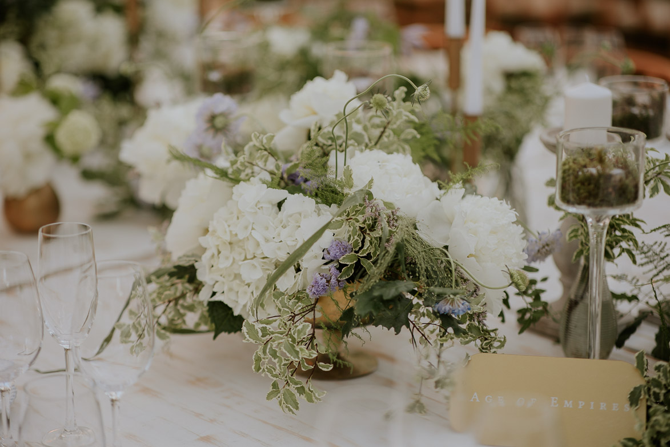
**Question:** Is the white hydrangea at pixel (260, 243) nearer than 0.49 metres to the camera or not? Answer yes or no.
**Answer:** no

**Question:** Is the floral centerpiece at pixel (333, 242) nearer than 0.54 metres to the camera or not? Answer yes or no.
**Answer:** no

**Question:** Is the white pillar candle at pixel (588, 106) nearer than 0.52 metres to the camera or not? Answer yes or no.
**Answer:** no

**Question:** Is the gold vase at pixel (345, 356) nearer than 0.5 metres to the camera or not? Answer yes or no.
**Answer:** no

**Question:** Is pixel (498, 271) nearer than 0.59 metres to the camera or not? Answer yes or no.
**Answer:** no

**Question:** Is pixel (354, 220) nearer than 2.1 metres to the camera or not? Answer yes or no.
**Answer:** yes

